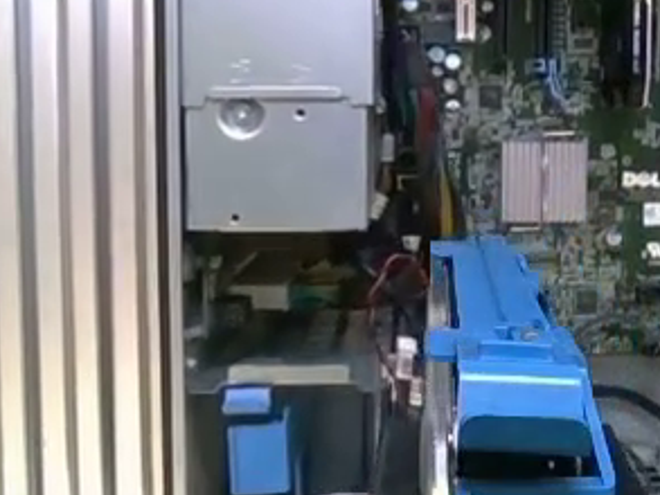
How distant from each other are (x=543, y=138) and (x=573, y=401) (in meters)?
0.343

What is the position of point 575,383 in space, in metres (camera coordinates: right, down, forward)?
(0.032, 0.018, 0.115)

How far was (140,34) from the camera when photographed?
0.475 metres

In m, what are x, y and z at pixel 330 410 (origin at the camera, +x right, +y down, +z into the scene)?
(0.001, 0.062, 0.345)

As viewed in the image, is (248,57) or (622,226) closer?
(248,57)

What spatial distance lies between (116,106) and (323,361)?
21.0cm

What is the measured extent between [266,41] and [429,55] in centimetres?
15.1

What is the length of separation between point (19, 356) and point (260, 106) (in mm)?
255

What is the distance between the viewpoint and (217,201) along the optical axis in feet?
1.025

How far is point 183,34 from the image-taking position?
30.5cm

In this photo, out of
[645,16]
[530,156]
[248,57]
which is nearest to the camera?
[248,57]

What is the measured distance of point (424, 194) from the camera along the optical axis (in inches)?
15.27

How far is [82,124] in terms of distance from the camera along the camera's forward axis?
0.478 meters

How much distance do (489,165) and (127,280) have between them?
200mm

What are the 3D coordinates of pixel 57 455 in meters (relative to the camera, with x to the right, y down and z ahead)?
(-0.144, 0.110, 0.500)

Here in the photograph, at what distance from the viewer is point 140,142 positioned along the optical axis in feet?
1.575

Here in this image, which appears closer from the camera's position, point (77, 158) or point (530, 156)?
point (530, 156)

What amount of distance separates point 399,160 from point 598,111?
0.382 feet

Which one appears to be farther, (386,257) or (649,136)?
(649,136)

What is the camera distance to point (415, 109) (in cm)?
37.9

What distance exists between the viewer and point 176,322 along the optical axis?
31.2cm

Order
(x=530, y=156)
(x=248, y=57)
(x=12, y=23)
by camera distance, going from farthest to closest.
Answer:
1. (x=12, y=23)
2. (x=530, y=156)
3. (x=248, y=57)

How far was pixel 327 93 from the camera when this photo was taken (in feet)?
0.995
